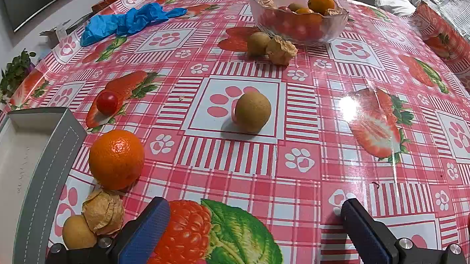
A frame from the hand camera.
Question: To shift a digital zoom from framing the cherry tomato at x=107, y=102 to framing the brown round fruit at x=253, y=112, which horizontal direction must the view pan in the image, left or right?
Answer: right

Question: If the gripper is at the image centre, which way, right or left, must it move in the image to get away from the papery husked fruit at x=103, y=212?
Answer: right

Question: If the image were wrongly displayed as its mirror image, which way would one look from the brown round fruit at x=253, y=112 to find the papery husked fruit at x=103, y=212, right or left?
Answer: right

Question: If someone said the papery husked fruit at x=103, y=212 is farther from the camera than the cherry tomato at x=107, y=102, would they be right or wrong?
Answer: wrong

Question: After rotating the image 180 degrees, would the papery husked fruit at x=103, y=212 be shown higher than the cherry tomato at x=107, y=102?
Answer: yes

